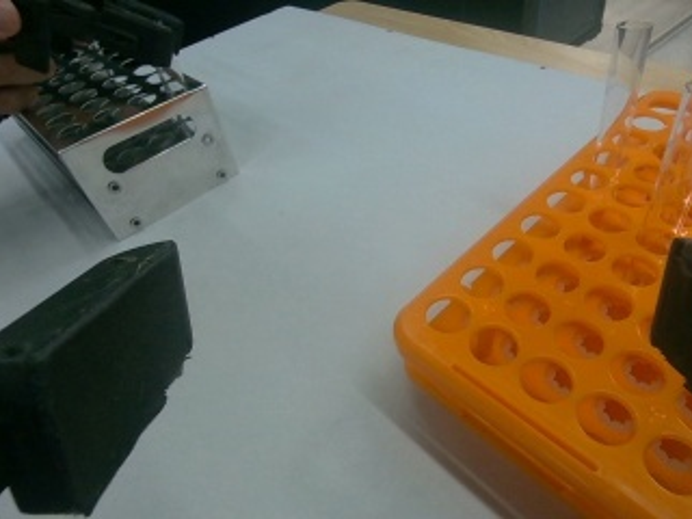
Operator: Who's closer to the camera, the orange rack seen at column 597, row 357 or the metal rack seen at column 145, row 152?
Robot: the orange rack
